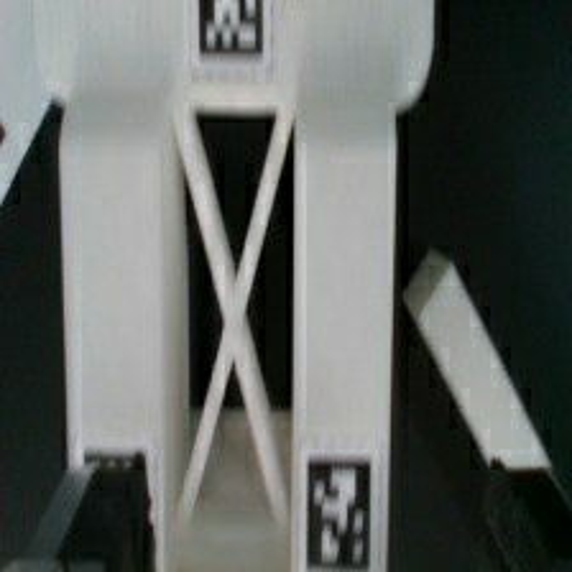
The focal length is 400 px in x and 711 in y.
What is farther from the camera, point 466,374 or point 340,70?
point 466,374

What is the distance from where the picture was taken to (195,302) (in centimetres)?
22.2

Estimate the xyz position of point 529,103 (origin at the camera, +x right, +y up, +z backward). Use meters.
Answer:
(0.126, 0.053, -0.213)

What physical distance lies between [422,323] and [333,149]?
0.313 ft

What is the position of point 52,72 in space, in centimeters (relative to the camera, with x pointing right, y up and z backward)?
(-7.3, 3.6, -12.4)

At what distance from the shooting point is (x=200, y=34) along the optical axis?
124mm

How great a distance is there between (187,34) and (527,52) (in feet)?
0.587

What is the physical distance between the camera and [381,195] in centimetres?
11.8

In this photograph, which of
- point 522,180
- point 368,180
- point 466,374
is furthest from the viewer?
point 522,180

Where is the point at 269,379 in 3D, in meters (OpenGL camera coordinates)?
(-0.012, -0.031, -0.227)

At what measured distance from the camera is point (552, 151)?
21.5 cm

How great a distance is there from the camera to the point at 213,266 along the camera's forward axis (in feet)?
0.423

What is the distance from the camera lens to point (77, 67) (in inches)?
4.88

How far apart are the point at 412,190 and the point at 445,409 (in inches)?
2.85

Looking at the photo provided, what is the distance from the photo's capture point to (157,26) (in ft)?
0.404

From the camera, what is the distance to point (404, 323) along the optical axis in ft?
0.733

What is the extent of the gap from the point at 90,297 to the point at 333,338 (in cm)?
7.3

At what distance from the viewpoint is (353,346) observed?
12.1 cm

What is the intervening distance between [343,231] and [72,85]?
87mm

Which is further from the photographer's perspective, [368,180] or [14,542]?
[14,542]

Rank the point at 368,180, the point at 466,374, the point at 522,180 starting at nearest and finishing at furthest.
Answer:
the point at 368,180
the point at 466,374
the point at 522,180

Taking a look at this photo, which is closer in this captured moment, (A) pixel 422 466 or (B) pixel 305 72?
(B) pixel 305 72

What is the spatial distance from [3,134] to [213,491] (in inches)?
6.61
